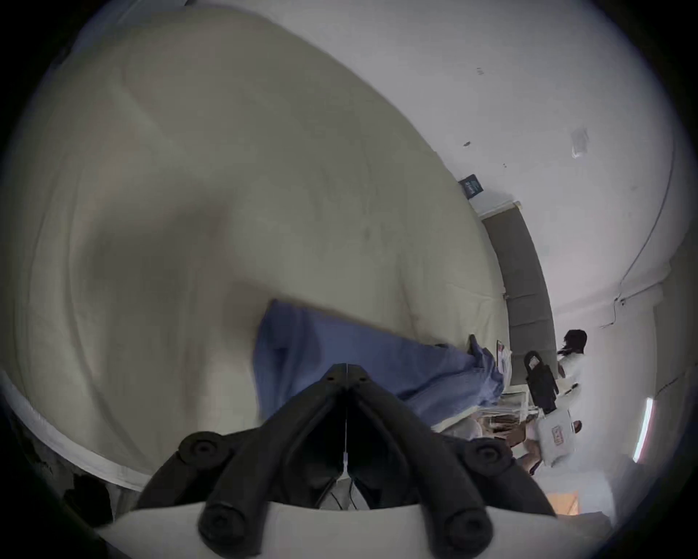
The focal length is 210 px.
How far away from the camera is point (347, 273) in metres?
0.214

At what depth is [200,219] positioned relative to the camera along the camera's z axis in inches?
4.94

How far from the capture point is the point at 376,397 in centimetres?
7.4

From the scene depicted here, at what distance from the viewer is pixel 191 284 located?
0.114 metres

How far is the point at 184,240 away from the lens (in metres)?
0.115

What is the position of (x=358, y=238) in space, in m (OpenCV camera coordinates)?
(0.010, -0.050, 0.240)

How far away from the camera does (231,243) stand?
0.459 ft

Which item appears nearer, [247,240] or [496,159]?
[247,240]

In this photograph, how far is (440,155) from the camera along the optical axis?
37.78 inches

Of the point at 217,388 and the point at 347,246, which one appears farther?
the point at 347,246

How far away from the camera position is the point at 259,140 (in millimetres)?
174

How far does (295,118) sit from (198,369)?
303mm

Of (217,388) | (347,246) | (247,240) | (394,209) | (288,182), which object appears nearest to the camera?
(217,388)

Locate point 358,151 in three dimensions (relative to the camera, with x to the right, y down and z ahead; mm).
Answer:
(16, -217, 302)

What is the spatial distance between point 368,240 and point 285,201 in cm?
11.3

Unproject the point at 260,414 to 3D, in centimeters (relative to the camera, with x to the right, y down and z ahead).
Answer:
(-6.6, 10.0, 12.3)

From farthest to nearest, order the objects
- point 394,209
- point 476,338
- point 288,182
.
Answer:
point 476,338
point 394,209
point 288,182

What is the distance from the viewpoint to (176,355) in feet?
0.315

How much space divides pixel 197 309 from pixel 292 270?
0.084 meters

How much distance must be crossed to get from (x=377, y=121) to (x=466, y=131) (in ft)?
2.431

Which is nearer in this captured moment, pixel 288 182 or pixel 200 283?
pixel 200 283

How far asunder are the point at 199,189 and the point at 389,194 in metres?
0.286

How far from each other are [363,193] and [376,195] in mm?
30
